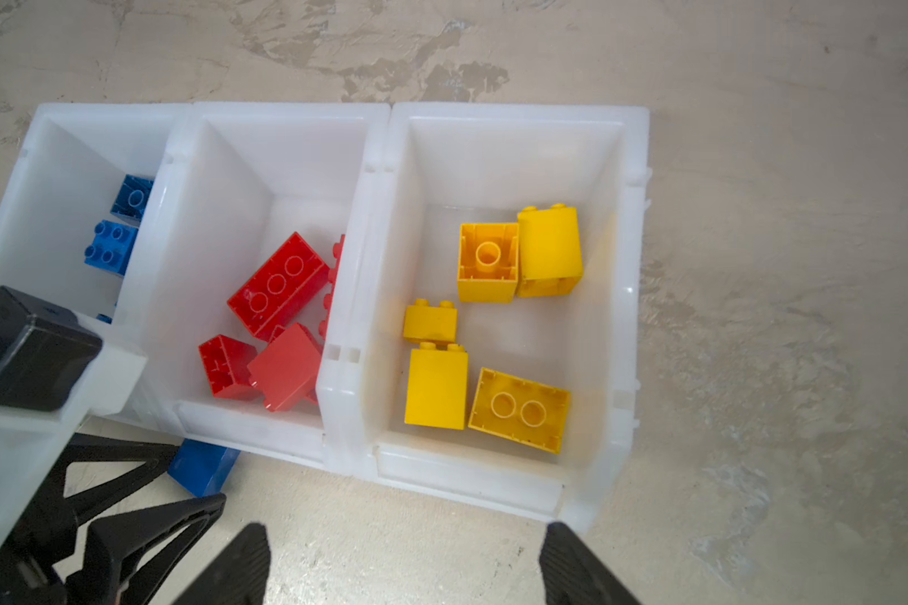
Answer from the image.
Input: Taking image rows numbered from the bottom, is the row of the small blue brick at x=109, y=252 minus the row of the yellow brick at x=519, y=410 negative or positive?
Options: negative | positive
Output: positive
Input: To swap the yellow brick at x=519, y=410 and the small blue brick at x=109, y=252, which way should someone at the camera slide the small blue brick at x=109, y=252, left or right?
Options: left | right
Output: right
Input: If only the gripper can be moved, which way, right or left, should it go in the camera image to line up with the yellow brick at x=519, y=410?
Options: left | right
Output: right
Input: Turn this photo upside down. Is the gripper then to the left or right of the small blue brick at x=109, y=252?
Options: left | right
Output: left
